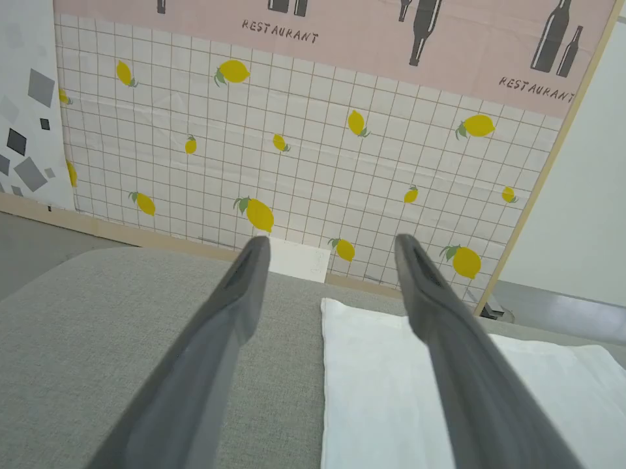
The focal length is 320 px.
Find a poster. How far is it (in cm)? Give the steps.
Position in the image: (334, 124)
Opposite edges: (67, 152), (548, 152)
Span in pixels = 548 - 67 = 481 px
Actual span ≈ 130.7 cm
Distance = focal length × actual span / span in pixels = 320 × 130.7 / 481 = 87.0 cm
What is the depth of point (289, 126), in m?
0.82
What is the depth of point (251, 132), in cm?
83.5
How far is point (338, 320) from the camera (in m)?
0.34
